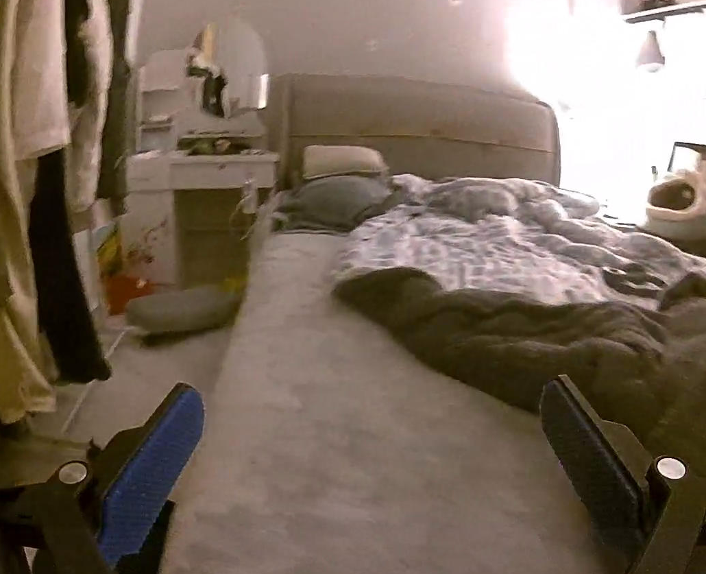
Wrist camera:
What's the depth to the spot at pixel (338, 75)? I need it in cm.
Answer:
190 cm.
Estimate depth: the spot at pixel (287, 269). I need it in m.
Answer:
1.03 m.
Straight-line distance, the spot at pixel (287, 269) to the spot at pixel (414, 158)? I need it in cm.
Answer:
117 cm.
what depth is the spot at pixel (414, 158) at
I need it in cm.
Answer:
194 cm.
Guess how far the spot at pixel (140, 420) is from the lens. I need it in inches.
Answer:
42 in.
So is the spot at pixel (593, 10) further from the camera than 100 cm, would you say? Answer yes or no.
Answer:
Yes.
